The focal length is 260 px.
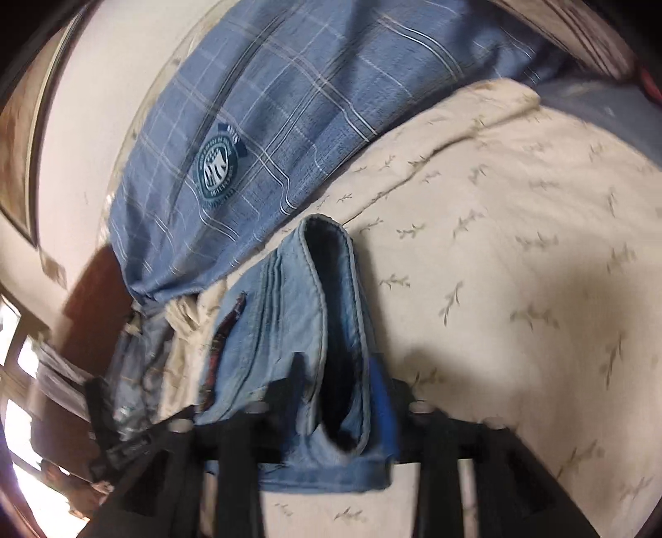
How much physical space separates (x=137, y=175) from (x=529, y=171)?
0.707 meters

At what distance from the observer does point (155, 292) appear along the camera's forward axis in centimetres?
57.6

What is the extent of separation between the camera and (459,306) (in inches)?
5.34

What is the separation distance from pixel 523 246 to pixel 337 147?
0.265 metres

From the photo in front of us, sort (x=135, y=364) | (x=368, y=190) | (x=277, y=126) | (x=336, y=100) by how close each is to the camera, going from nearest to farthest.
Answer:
(x=368, y=190) < (x=336, y=100) < (x=277, y=126) < (x=135, y=364)

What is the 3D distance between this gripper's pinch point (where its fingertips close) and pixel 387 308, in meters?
0.065

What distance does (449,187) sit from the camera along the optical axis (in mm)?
176

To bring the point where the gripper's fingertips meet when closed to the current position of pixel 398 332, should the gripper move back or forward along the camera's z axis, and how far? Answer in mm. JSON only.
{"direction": "forward", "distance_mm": 33}

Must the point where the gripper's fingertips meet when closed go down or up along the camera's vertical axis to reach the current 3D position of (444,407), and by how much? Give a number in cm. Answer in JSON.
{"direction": "down", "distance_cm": 2.6}

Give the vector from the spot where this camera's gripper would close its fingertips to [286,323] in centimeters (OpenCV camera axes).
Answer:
(-3.5, -1.5, 4.2)

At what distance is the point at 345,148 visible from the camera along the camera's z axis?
29.4 centimetres

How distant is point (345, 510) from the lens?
121 mm

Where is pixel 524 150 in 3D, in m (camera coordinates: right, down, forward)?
(0.152, -0.113, 0.138)

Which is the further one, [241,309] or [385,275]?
[241,309]

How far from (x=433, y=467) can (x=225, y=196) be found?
472 mm

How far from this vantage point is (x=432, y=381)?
130 mm

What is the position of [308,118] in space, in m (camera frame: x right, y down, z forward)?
(-0.041, -0.261, 0.318)

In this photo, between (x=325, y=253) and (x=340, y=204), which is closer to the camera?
(x=325, y=253)

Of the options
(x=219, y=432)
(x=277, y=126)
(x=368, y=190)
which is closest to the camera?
(x=219, y=432)

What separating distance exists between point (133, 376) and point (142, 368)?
37mm

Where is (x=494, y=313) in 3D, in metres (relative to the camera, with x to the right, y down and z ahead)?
(0.084, 0.012, 0.116)

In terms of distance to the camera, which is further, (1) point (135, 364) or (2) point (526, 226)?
(1) point (135, 364)

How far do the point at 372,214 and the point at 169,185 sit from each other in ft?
1.531

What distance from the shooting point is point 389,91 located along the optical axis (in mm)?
241

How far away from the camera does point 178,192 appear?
0.442 meters

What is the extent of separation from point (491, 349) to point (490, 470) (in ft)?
0.252

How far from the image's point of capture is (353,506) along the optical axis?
4.72 inches
